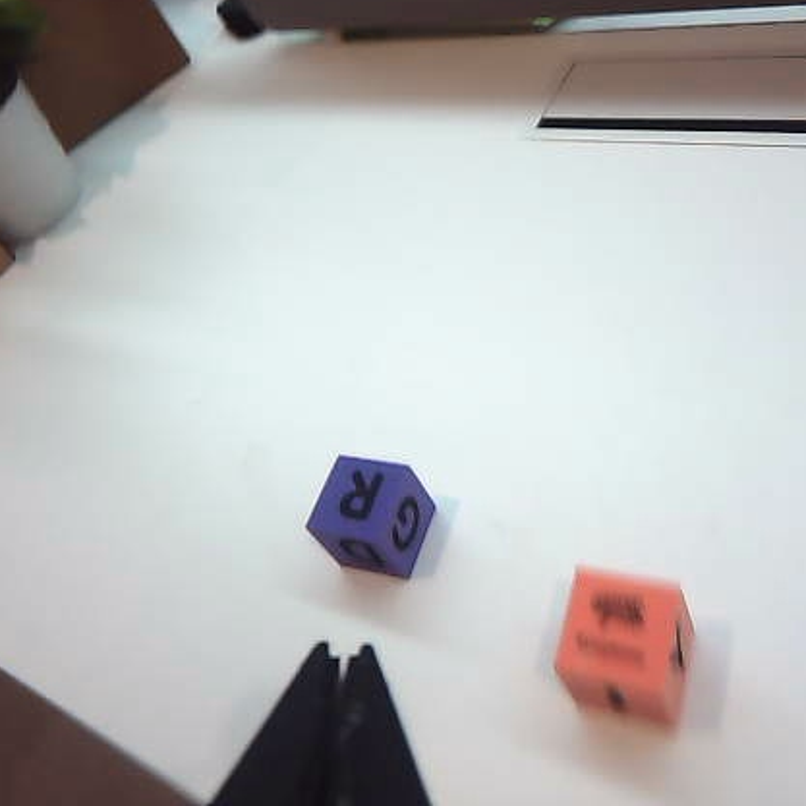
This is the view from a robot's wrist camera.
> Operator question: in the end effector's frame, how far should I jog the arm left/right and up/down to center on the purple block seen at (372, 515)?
It's 0.030 metres left and 0.263 metres down in the gripper's frame.
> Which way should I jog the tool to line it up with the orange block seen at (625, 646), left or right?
Right, that's it.
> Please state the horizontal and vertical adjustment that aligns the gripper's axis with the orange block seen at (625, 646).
The sideways and vertical offset from the gripper's axis to the orange block seen at (625, 646) is 0.094 metres right and 0.248 metres down.
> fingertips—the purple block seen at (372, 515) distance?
0.407 metres.
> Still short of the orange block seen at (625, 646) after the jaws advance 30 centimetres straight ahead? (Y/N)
N
